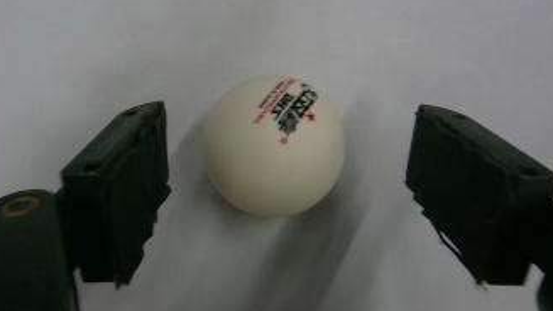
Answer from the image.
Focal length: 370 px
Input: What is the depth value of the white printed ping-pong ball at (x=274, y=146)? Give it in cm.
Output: 8.9
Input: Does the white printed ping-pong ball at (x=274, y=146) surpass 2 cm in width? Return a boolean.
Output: true
